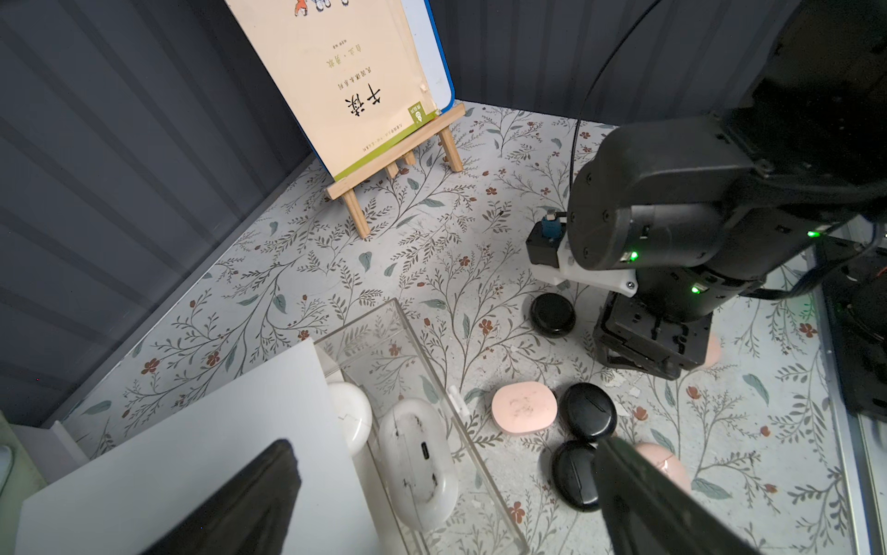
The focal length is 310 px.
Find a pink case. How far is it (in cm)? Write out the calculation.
Pixel: (525, 403)
Opposite edges: (492, 413), (556, 402)
Apparent size = sqrt((556 - 492)**2 + (413 - 402)**2) = 65 px
Physical size ~ 5.8 cm
Depth = focal length * physical size / apparent size = 310 * 5.8 / 65 = 27.7 cm
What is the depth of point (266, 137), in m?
0.504
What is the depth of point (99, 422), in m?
0.334
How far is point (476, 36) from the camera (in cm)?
56.5
